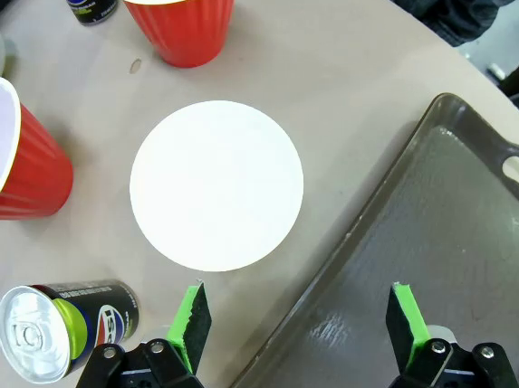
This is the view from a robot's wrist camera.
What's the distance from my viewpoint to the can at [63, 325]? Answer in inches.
4.7 inches
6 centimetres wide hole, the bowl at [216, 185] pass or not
No
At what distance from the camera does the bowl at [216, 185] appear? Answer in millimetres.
204 millimetres
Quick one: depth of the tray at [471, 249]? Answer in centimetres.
26.8 centimetres
